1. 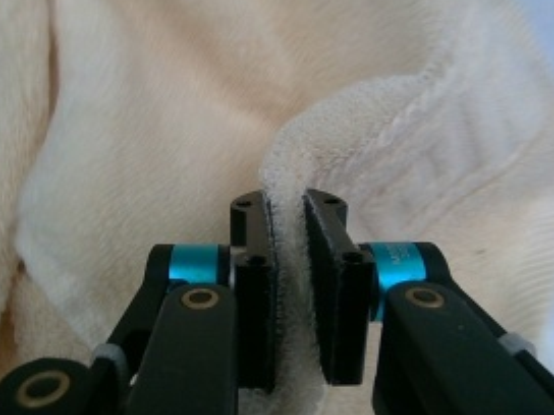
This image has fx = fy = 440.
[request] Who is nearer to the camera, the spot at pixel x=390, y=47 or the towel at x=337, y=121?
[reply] towel at x=337, y=121
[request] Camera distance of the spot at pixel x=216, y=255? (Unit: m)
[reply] 0.086
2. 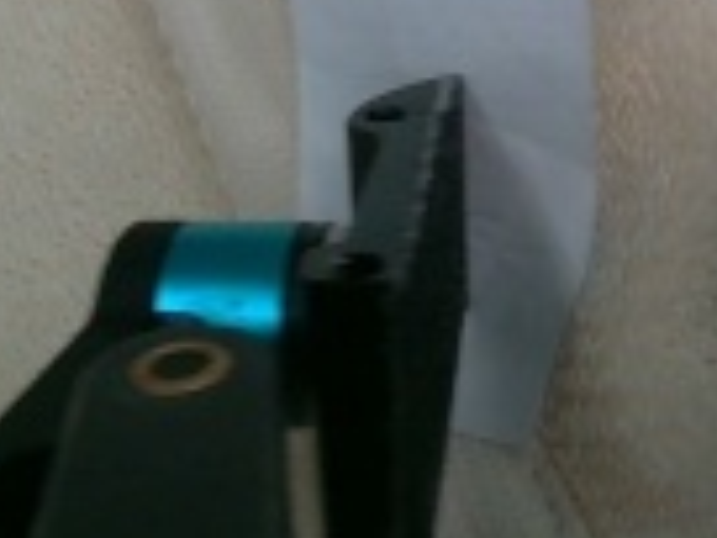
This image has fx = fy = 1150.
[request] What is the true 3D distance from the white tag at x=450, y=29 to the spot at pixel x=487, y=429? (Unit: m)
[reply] 0.036
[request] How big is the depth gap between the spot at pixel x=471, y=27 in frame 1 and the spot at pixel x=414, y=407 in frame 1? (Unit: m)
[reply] 0.105
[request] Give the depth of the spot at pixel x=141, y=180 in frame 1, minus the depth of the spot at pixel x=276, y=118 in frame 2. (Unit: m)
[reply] 0.029
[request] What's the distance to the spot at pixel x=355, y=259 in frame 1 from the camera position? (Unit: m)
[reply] 0.082
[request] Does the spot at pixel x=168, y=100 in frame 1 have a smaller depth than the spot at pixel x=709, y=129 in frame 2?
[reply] no
